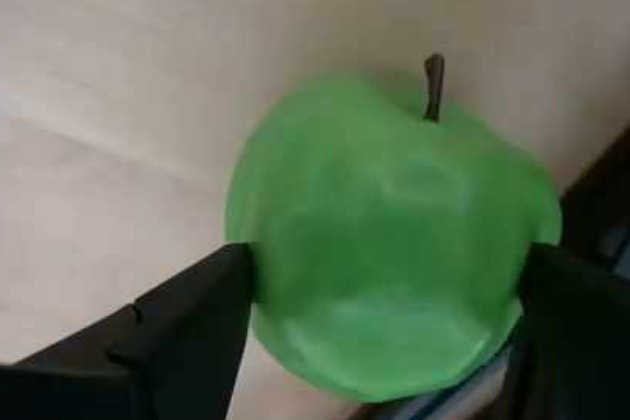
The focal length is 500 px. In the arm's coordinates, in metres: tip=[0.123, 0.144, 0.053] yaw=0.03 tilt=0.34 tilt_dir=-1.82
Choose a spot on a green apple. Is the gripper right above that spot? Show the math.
Green apple: at (389, 259)
Going straight down, the gripper lands at: (384, 259)
Offset right in the picture ~ 0.000 m
Offset up in the picture ~ 0.017 m
Picture right, in the arm's axes = (cos(yaw), sin(yaw)) = (cos(0.03), sin(0.03)) = (1.000, 0.030)
Picture up, in the arm's axes = (-sin(yaw), cos(yaw)) = (-0.030, 1.000)
Move = offset right * picture right + offset up * picture up = 0.000 * (1.000, 0.030) + 0.017 * (-0.030, 1.000) = (-0.001, 0.017) m
Goal = tip + move = (0.123, 0.144) + (-0.001, 0.017) = (0.122, 0.161) m
Distance to move = sqrt((-0.001)**2 + 0.017**2) = 0.017 m
Lined up (within 0.02 m)? 0.017 < 0.02, so yes
